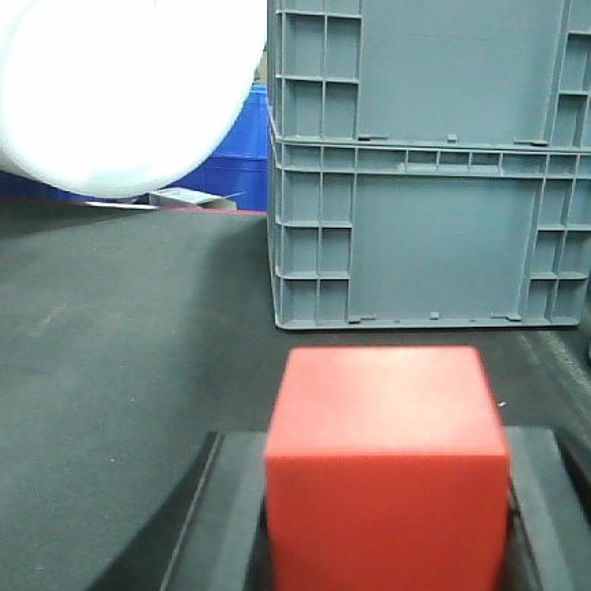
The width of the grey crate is 23 cm.
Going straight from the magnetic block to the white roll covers 123 cm.
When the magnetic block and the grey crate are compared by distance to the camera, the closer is the magnetic block.
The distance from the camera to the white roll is 114 cm.
